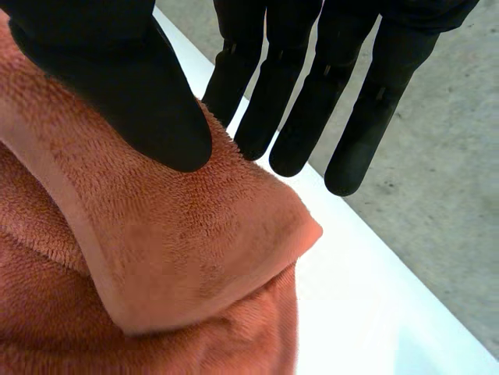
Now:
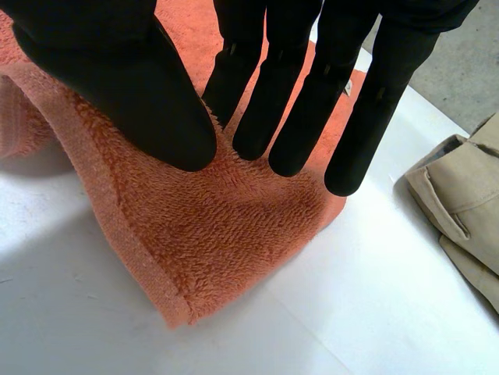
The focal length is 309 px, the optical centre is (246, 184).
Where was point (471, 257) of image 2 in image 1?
out of view
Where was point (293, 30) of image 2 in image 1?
on the gripper
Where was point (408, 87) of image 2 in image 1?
[410, 272]
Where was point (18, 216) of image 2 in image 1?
out of view
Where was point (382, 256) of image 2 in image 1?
out of view
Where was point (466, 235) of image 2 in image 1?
out of view
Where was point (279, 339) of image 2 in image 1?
out of view
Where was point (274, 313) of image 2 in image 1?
out of view
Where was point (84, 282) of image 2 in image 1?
out of view
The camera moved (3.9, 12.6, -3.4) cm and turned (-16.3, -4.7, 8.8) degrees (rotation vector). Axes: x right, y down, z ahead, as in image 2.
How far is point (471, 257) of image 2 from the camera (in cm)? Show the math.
Match in image 1: out of view, so can't triangulate
Depth ≈ 21.6 cm
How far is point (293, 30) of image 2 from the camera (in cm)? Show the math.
Match in image 1: it moves with the camera, so can't triangulate
Depth ≈ 11.6 cm
